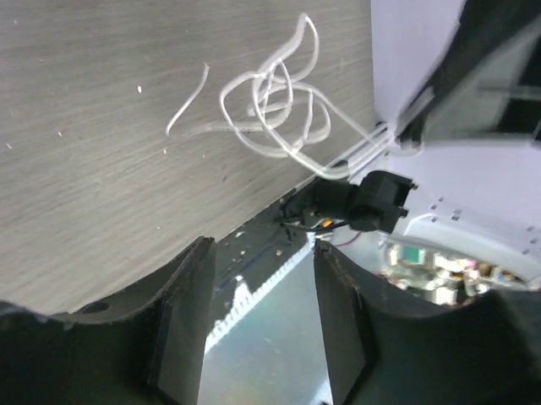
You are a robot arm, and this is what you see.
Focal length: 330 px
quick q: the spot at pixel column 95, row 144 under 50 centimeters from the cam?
Yes
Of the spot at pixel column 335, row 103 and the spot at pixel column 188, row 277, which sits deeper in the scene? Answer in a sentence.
The spot at pixel column 335, row 103 is more distant.
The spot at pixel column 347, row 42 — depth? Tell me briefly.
Somewhere near 57.4 centimeters.
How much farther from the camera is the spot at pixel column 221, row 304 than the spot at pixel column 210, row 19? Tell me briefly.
Around 7.7 centimeters deeper.
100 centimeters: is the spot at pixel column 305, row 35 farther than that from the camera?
No
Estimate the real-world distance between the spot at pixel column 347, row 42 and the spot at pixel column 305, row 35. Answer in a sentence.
I get 12.9 centimeters.
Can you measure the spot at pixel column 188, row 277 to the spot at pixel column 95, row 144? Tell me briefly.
Looks like 23.2 centimeters.
